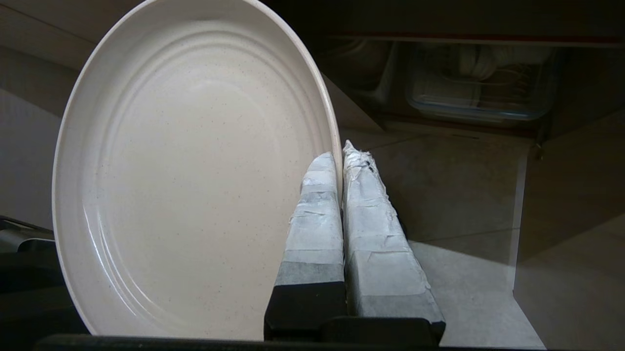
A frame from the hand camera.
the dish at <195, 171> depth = 7.2 inches
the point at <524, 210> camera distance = 32.8 inches
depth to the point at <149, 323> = 7.0 inches
